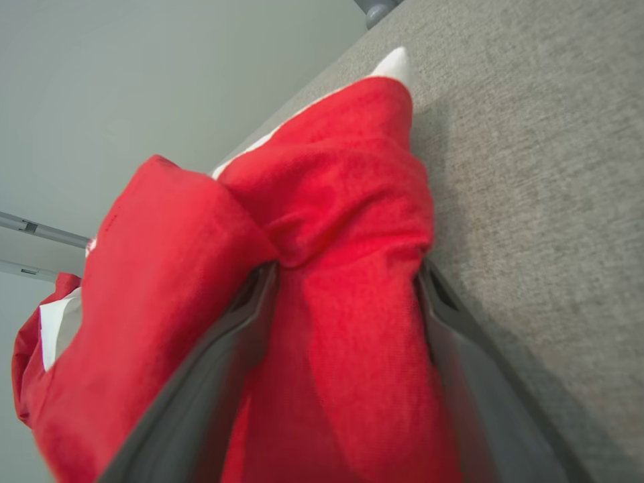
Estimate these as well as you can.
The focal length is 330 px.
Can you tell how far the red garment at (338, 200) is from the camera (millimeters)? Number only. -> 103
Given 170 mm, is the surface at (548, 323) nearer the camera than that? -> yes
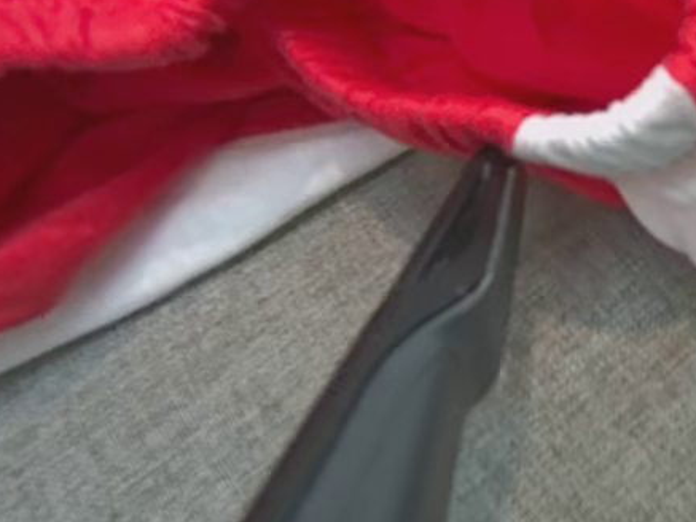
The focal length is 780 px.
Can you tell how far the surface at (140, 292) is from the camera (millimeters)? Number only. -> 125
Given 200 mm, is the surface at (53, 174) nearer the camera than that? -> yes
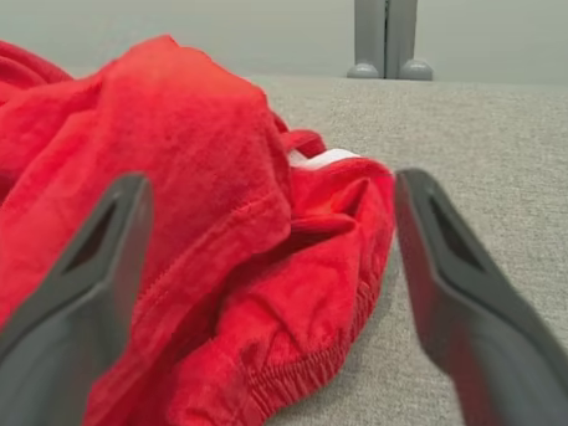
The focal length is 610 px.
Can you tell how far the surface at (72, 359) is from the camera (millimeters)? Number only. -> 78
Given 100 mm, is the surface at (361, 425) nearer the camera than that? -> no
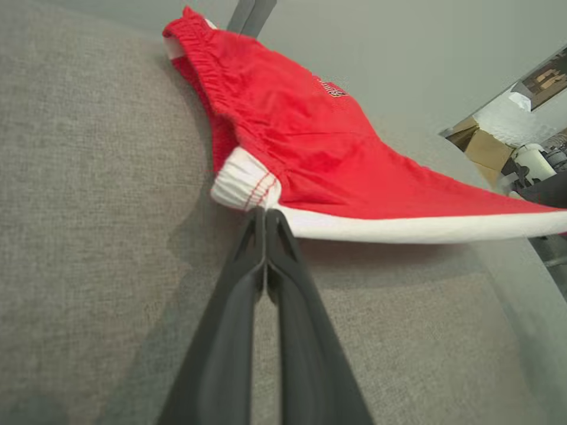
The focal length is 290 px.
Can you tell how far the surface at (161, 267) is from the camera (millimeters)? Number only. -> 119
Given 54 mm, is the surface at (144, 395) nearer the camera than that? -> no
